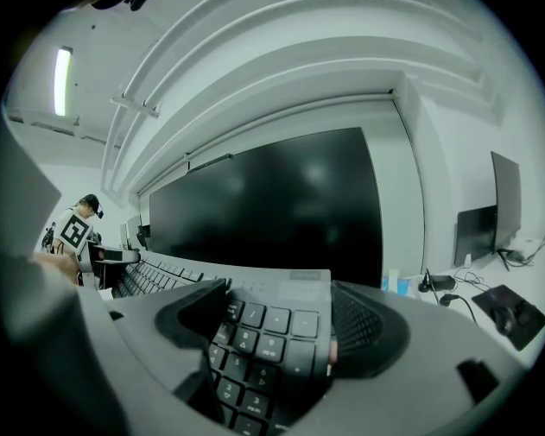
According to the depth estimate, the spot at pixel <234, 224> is 21.3 centimeters from the camera.
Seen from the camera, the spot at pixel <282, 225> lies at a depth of 18.6 centimeters.
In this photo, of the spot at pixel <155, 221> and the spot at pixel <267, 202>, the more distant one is the spot at pixel <155, 221>.
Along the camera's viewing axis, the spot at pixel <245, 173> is 20.6 centimeters out.
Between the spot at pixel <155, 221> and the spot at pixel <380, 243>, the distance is 51.6 centimeters.
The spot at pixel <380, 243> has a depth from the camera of 14.2 centimeters.
